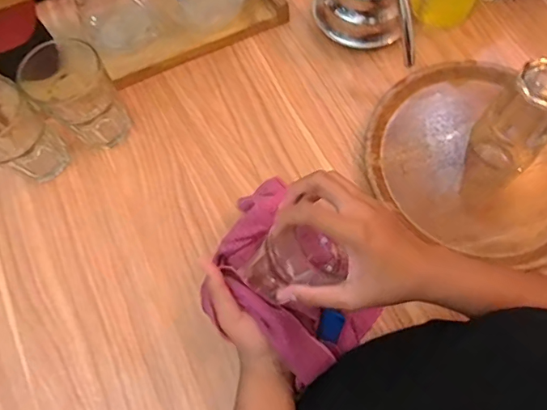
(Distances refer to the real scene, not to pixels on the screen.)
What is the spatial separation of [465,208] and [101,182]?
1.522 ft

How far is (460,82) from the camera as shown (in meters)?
0.609

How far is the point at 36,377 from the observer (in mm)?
524

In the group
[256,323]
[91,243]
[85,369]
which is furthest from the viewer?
[91,243]

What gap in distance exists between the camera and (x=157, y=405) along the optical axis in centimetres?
50.2

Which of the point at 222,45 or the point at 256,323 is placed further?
the point at 222,45

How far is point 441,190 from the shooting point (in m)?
0.560

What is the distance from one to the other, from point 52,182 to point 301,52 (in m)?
0.380

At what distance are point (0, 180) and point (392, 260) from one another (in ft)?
1.654

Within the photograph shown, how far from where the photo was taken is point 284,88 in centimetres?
63.7

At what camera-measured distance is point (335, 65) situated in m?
0.640

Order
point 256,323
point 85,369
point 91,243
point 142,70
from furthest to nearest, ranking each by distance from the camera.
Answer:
1. point 142,70
2. point 91,243
3. point 85,369
4. point 256,323

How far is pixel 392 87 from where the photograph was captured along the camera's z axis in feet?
1.974

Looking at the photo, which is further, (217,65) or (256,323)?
(217,65)

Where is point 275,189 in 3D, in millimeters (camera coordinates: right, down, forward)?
(3, -20, 566)

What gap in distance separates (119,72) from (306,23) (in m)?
0.279

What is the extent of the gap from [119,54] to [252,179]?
25.9cm

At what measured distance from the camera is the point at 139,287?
0.550 metres

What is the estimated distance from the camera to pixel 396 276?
396mm

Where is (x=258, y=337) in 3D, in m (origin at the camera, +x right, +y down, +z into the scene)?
(-0.014, 0.130, 0.458)

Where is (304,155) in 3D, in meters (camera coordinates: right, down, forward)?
(0.042, -0.065, 0.594)

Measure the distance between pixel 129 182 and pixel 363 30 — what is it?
0.378 m

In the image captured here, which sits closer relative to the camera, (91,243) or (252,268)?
(252,268)
